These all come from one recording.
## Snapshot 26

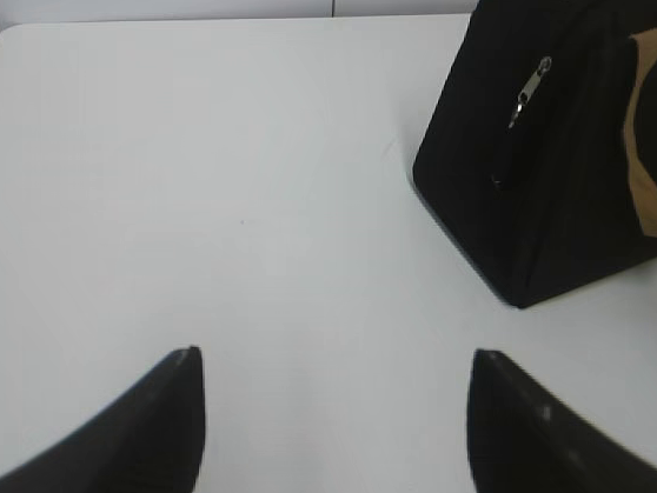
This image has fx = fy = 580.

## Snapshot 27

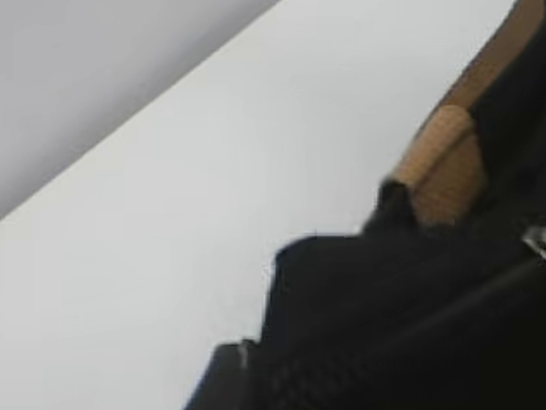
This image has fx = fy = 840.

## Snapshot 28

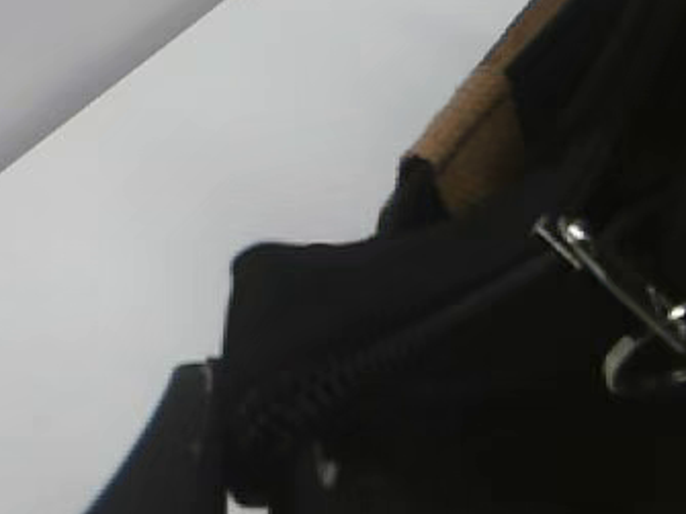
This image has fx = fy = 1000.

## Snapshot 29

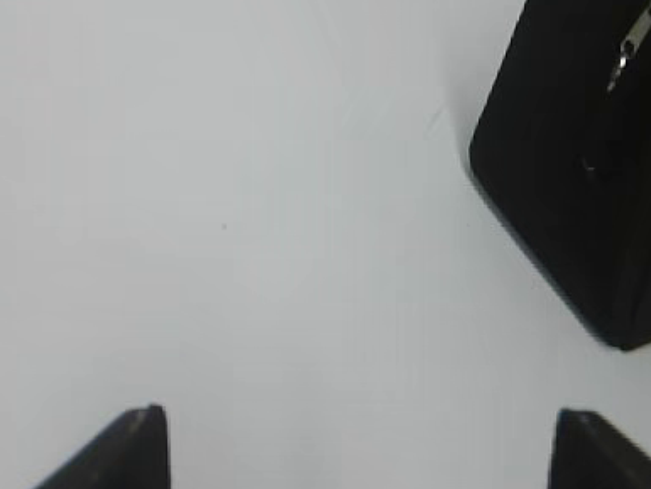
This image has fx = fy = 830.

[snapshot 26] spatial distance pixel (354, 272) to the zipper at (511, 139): 149 mm
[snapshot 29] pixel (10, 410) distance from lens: 383 mm
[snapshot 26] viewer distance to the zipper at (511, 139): 356 mm
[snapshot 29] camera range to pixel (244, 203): 483 mm
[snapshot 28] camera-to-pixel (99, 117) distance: 454 mm
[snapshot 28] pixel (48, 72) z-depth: 467 mm
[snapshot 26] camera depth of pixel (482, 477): 110 mm
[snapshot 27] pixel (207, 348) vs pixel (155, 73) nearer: Pixel (207, 348)
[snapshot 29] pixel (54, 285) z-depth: 436 mm
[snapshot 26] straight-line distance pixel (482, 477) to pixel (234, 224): 375 mm
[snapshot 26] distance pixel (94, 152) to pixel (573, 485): 519 mm
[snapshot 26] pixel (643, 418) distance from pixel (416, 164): 246 mm
